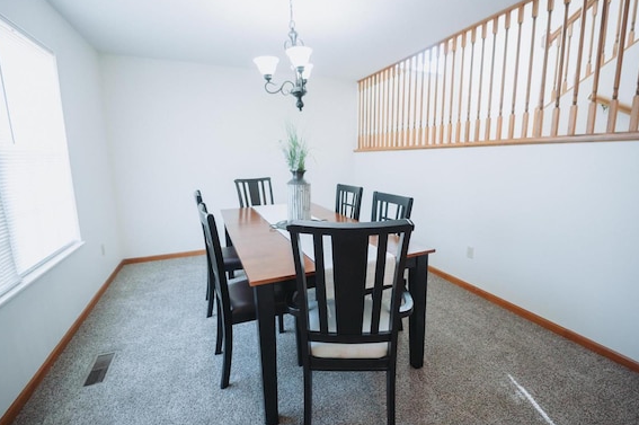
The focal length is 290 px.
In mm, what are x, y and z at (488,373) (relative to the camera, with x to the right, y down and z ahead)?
(995, 943, 1704)

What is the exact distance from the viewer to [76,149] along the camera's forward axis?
8.39 feet

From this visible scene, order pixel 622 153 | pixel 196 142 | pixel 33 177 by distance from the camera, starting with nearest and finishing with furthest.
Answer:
pixel 622 153, pixel 33 177, pixel 196 142

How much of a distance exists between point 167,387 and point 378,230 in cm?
154

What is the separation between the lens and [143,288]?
2.96 meters

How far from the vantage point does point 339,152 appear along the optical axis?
4.48 m

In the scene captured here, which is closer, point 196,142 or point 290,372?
point 290,372

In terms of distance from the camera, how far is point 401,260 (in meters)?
1.14

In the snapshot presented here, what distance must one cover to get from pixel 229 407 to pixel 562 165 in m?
2.54

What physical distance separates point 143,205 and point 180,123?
3.54 feet

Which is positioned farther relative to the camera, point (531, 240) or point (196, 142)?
point (196, 142)

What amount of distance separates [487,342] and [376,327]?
1.26 meters

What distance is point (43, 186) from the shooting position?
210 centimetres

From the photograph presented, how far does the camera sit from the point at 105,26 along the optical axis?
2.58 metres

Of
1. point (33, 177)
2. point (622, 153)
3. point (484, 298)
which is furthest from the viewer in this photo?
point (484, 298)

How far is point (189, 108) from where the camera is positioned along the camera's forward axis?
3.60 meters

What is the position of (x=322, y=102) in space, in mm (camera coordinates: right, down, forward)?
(61, -1598, 4230)

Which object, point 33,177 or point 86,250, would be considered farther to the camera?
point 86,250

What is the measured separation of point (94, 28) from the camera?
2.62 metres

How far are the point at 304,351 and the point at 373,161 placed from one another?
127 inches

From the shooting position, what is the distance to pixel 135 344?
2.09m

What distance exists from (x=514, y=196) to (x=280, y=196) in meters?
2.82

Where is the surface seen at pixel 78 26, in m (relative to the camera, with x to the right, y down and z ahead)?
(-2.06, -1.59, 2.59)
